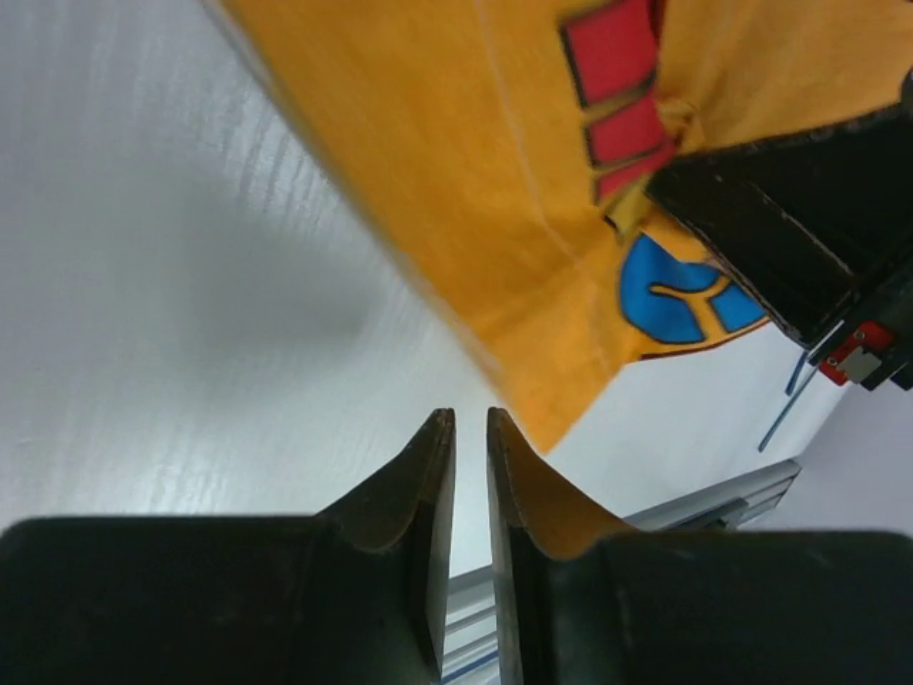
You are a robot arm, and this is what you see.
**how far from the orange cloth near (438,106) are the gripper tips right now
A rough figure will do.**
The gap is 8 centimetres.

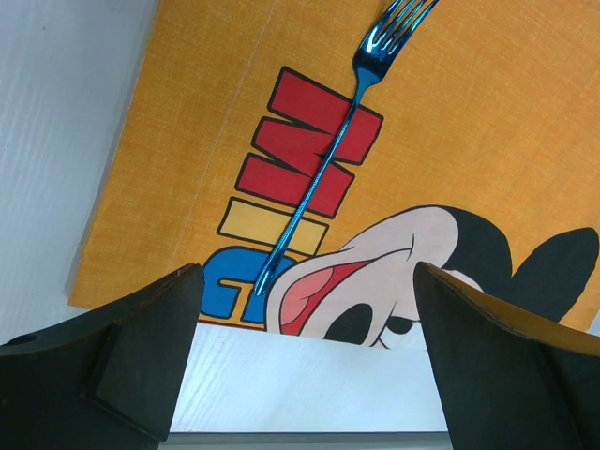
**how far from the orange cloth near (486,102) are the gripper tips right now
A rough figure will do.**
The gap is 19 centimetres.

